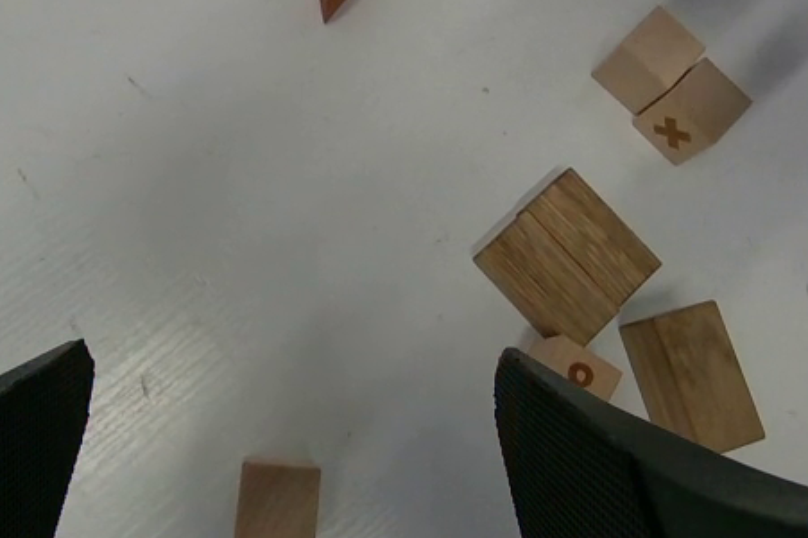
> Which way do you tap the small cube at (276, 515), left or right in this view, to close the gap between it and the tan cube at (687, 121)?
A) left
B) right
B
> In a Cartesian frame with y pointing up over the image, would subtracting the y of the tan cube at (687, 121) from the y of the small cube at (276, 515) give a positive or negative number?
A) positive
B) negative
B
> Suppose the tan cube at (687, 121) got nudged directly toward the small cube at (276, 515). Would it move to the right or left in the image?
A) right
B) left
B
